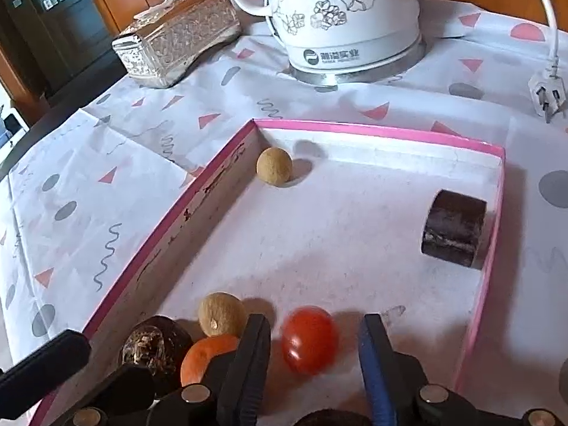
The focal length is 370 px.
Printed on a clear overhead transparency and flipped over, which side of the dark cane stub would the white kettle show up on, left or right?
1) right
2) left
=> 1
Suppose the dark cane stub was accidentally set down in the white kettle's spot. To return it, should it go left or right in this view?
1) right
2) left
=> 1
